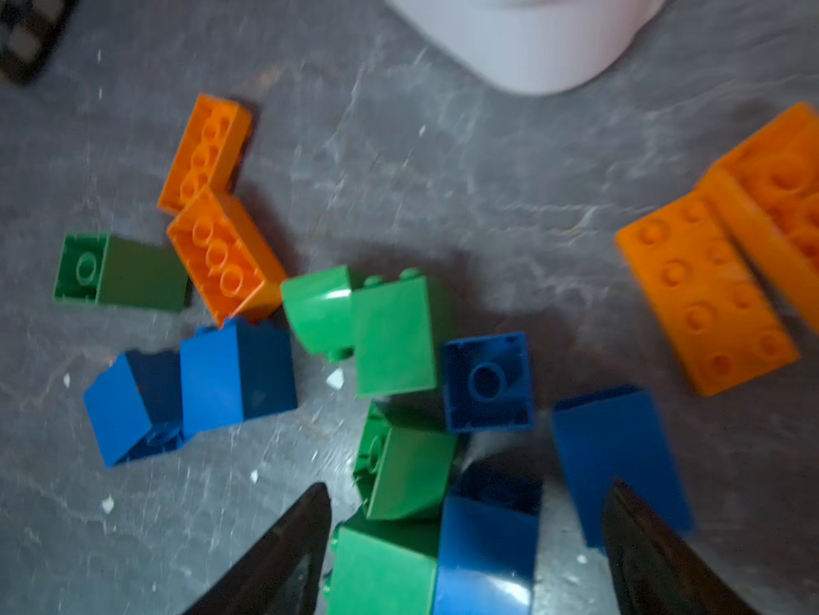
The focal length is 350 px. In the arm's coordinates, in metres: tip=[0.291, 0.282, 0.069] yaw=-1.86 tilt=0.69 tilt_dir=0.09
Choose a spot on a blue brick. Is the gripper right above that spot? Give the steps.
Blue brick: at (488, 543)
Spot straight below the gripper: (497, 457)
Error right in the picture ≈ 0.002 m
Error up in the picture ≈ -0.018 m
Picture right, in the arm's axes = (cos(yaw), sin(yaw)) = (cos(-1.86), sin(-1.86)) = (-0.285, -0.958)
Picture up, in the arm's axes = (-sin(yaw), cos(yaw)) = (0.958, -0.285)
Move = error right * picture right + error up * picture up = 0.002 * (-0.285, -0.958) + (-0.018) * (0.958, -0.285) = (-0.018, 0.003) m
Goal = tip + move = (0.291, 0.282) + (-0.018, 0.003) = (0.273, 0.285) m
Length of the move = sqrt((-0.018)^2 + 0.003^2) = 0.018 m
Lined up (within 0.02 m)? 0.018 < 0.02, so yes
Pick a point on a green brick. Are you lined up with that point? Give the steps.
Green brick: at (406, 472)
Spot straight below the gripper: (497, 457)
Error right in the picture ≈ -0.030 m
Error up in the picture ≈ -0.002 m
Picture right, in the arm's axes = (cos(yaw), sin(yaw)) = (cos(-1.86), sin(-1.86)) = (-0.285, -0.958)
Picture up, in the arm's axes = (-sin(yaw), cos(yaw)) = (0.958, -0.285)
Move = error right * picture right + error up * picture up = -0.030 * (-0.285, -0.958) + (-0.002) * (0.958, -0.285) = (0.007, 0.029) m
Goal = tip + move = (0.291, 0.282) + (0.007, 0.029) = (0.298, 0.311) m
Length of the move = sqrt(0.007^2 + 0.029^2) = 0.030 m
Lined up (within 0.02 m)? 0.030 >= 0.02, so no
